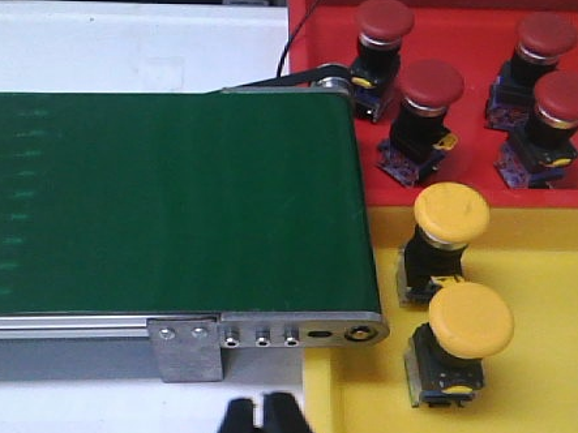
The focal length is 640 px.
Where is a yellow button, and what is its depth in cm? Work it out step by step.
Location: (470, 318)
Opposite edges: (455, 285), (487, 355)
Size in the image = √((487 − 455)² + (355 − 285)²) = 77 px
True size ≈ 3.5 cm
Distance from the camera = focal length × true size ÷ size in the image = 640 × 3.5 ÷ 77 = 29.1 cm
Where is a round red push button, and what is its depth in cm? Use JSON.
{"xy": [548, 34], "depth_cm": 40.3}
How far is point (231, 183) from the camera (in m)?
0.342
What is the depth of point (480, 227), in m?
0.322
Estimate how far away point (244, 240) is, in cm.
32.1
